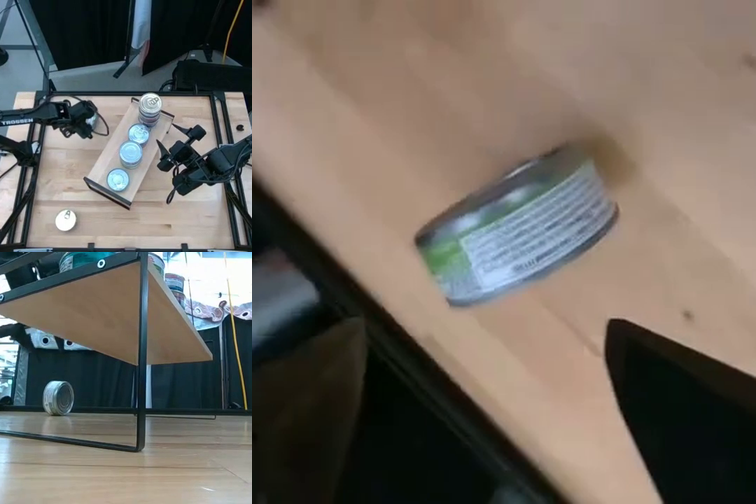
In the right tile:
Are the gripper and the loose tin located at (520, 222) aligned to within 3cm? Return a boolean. true
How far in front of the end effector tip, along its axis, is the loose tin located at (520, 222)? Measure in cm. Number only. 7
